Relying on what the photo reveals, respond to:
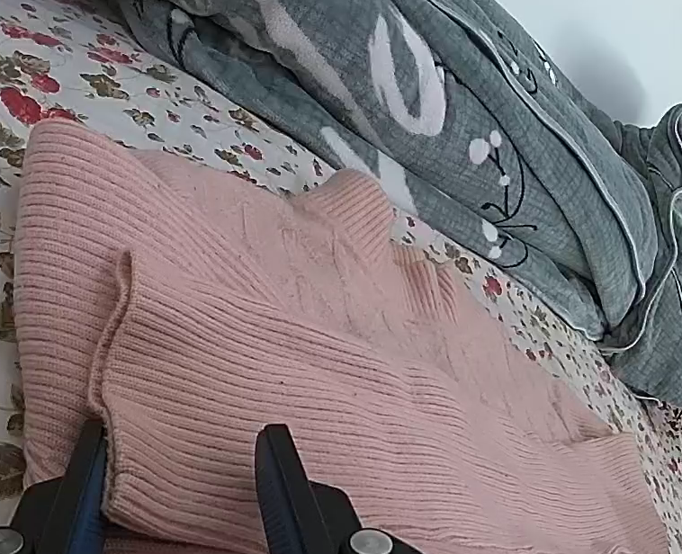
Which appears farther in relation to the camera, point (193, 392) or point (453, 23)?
point (453, 23)

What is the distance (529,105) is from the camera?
0.46 m

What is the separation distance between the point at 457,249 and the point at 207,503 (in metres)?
0.37

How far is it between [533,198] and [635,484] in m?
0.26

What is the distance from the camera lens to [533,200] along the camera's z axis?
482 millimetres

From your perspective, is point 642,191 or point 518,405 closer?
point 518,405

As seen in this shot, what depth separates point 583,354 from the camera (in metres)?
0.57

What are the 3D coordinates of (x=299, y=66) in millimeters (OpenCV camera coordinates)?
(-22, -138, 345)

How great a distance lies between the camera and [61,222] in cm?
12.9

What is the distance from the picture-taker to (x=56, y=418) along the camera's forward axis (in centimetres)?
10.3

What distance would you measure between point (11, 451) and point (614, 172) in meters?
0.60

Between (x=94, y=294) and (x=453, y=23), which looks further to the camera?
(x=453, y=23)

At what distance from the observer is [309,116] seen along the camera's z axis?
1.195 feet

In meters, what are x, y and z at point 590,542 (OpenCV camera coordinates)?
(0.132, 0.124, 0.232)

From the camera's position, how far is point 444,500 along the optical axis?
0.16 m

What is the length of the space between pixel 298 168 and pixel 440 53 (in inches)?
6.22

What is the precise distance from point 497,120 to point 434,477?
1.147 ft

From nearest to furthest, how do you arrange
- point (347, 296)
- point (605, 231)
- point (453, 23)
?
point (347, 296) < point (453, 23) < point (605, 231)

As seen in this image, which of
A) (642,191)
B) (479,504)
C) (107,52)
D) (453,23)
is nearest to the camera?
(479,504)

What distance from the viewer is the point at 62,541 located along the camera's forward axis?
0.213ft

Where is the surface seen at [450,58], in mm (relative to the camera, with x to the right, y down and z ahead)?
(93, -167, 404)

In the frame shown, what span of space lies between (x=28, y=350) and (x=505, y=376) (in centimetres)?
28.3

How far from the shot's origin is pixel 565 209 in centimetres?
49.4
